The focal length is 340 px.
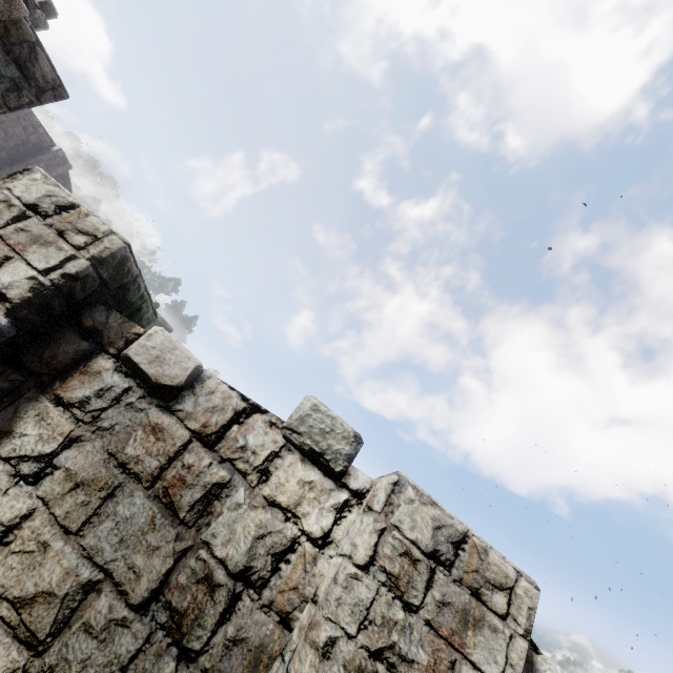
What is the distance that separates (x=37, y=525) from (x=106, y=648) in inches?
35.0

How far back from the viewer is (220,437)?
108 inches

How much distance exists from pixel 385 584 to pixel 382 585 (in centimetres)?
2

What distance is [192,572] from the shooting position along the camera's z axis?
2.29 m

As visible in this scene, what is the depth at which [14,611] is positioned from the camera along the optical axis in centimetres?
201

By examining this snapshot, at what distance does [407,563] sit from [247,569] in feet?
3.67

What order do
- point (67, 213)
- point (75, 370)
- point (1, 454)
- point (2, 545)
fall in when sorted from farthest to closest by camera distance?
point (67, 213)
point (75, 370)
point (1, 454)
point (2, 545)

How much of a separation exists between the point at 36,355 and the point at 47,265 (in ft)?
2.41

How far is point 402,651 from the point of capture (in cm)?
204

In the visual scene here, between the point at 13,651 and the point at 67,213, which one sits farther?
the point at 67,213

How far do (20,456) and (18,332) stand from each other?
0.94 meters

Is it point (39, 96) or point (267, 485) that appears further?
point (39, 96)

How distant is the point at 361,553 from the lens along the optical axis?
224cm

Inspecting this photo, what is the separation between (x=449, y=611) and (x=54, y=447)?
298 centimetres

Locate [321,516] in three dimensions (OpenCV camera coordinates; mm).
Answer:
(-120, 1416, 2643)

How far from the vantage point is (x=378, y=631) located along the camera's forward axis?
2.06m

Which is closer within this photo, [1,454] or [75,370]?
[1,454]

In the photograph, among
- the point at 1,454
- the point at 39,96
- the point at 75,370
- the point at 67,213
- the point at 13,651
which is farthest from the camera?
the point at 39,96

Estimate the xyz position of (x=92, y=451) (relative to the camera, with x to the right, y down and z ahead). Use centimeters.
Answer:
(-181, 85, 249)

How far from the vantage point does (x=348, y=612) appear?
207 cm

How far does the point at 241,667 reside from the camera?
2127 millimetres

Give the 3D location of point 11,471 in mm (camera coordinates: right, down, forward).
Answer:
(-2252, 935, 2328)

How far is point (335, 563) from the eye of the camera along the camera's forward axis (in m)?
2.40
